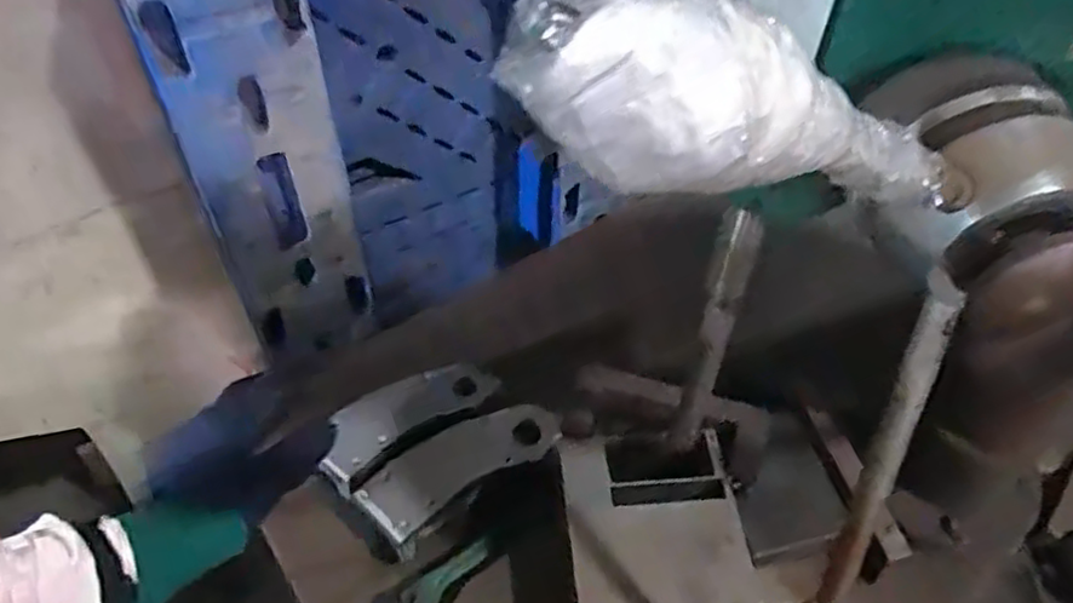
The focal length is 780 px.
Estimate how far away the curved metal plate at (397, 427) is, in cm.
71.7
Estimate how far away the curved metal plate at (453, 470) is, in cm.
66.6
